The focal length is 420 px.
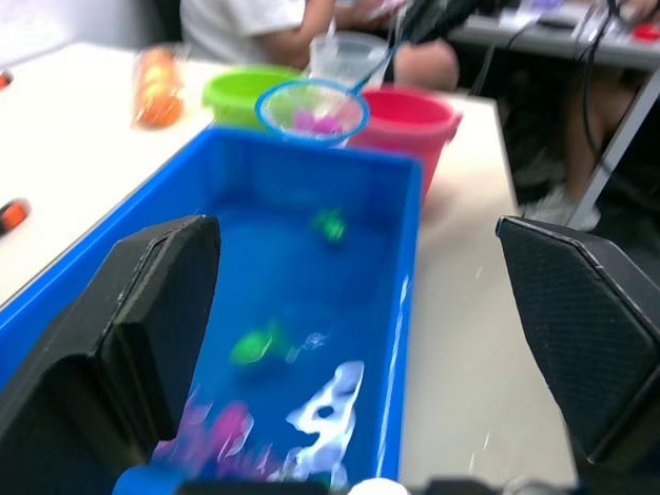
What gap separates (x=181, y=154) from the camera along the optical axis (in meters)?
0.32

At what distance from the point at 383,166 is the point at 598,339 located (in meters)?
0.27

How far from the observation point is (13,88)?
58.9 cm

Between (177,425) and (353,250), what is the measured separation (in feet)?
0.90

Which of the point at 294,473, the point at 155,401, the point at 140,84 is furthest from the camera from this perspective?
the point at 140,84

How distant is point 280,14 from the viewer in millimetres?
876

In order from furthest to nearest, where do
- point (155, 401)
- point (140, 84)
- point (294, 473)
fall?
point (140, 84)
point (294, 473)
point (155, 401)

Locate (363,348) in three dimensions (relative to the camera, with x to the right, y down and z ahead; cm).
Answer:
(2.1, 6.3, 25.9)

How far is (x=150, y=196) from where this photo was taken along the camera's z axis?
273mm

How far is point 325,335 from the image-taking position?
0.27 meters

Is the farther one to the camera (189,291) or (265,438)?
(265,438)

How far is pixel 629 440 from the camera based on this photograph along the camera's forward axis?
6.1 cm

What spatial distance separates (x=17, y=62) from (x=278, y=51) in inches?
19.25

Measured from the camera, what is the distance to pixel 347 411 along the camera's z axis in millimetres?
226

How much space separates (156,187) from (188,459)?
0.17m

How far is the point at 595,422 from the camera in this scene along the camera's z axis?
2.59 inches

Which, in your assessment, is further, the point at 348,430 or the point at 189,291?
the point at 348,430

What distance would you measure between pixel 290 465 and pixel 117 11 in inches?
37.21

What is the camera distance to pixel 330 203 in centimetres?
35.7

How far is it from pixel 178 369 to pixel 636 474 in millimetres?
73

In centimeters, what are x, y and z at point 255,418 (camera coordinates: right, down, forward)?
(-3.9, 9.0, 21.8)

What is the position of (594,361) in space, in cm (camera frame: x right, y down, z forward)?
(4.2, 1.8, 6.5)

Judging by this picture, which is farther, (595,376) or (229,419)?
(229,419)
